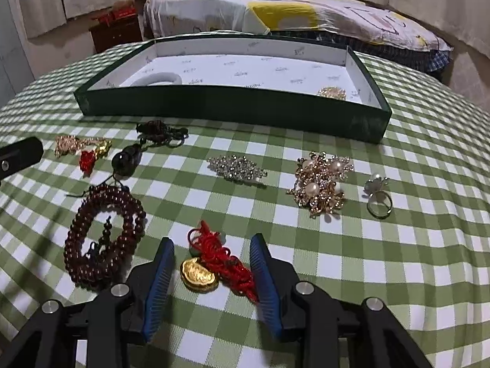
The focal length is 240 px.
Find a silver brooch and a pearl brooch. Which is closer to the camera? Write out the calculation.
Silver brooch: pixel (237, 168), depth ≈ 16.6 cm
Pearl brooch: pixel (323, 184), depth ≈ 13.7 cm
Comparison: 13.7 < 16.6
Answer: pearl brooch
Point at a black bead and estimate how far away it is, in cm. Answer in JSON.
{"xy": [148, 139], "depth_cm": 19.8}
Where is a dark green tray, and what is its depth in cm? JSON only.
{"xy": [219, 107], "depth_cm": 20.2}
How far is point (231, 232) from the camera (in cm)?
13.5
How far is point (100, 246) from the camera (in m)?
0.13
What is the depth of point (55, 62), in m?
1.92
